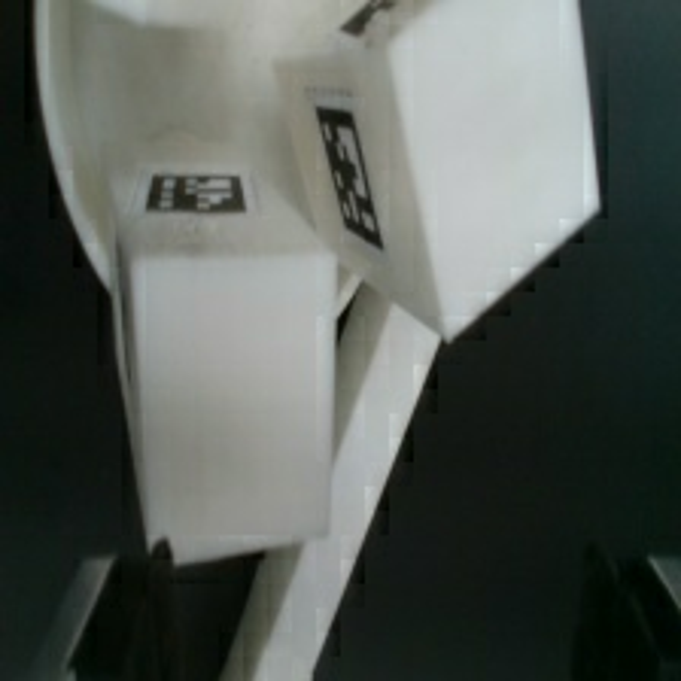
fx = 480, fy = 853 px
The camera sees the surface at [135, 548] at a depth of 7.6in.
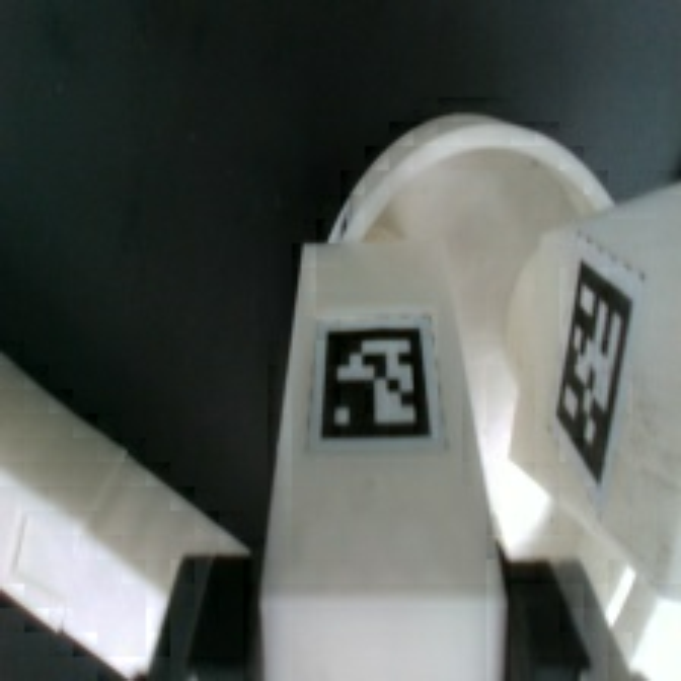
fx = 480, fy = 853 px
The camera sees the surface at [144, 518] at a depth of 6.1in.
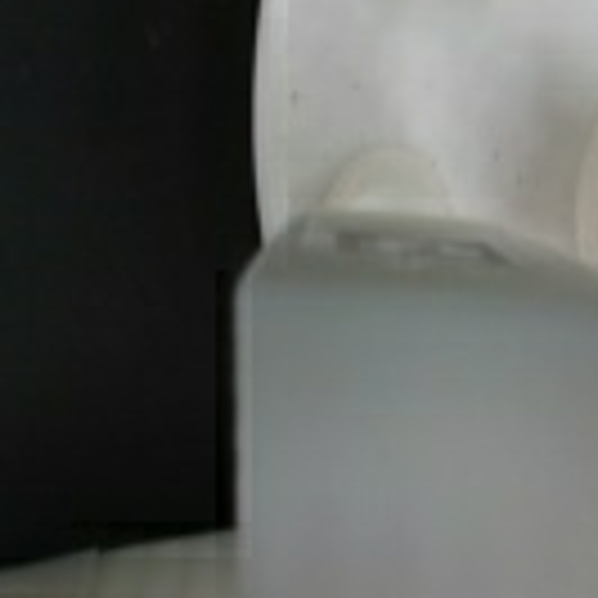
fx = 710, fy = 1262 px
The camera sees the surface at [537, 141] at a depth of 5.8in.
